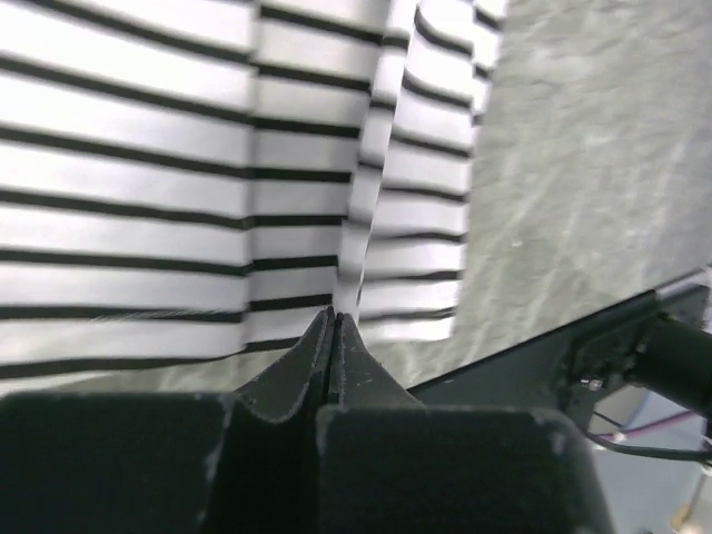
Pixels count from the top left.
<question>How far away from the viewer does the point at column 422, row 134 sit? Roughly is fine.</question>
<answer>20 cm</answer>
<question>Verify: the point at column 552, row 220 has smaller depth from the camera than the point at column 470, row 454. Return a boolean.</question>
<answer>False</answer>
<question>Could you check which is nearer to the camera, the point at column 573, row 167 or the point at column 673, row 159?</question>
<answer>The point at column 573, row 167</answer>
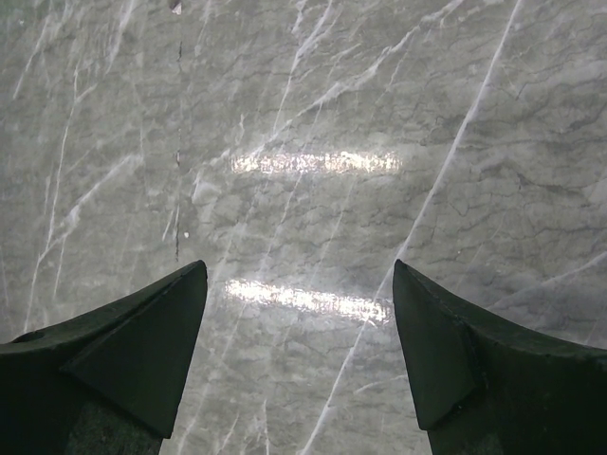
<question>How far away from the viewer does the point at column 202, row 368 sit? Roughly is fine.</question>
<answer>27 cm</answer>
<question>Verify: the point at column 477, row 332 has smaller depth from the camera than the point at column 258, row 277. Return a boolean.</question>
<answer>True</answer>
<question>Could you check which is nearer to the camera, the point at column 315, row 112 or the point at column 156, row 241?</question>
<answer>The point at column 315, row 112</answer>
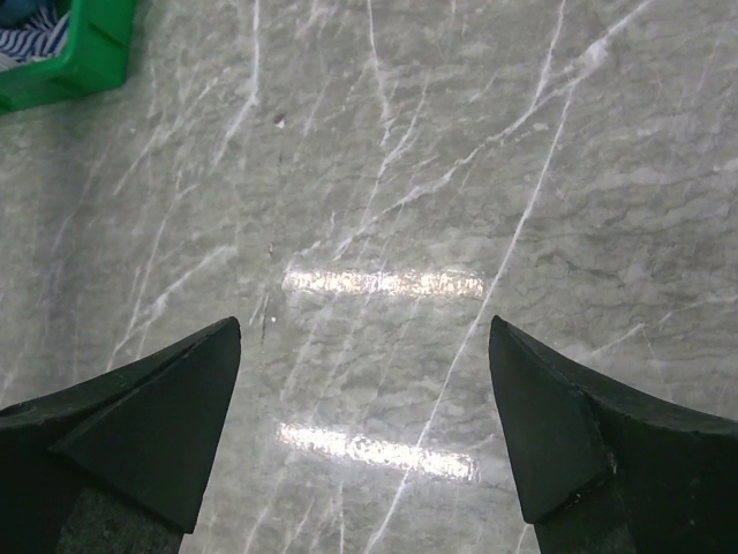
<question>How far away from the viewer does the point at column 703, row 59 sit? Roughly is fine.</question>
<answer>25 cm</answer>
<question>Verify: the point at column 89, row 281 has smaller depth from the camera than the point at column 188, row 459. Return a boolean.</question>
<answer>False</answer>
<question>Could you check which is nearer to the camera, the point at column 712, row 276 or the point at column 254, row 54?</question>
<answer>The point at column 712, row 276</answer>
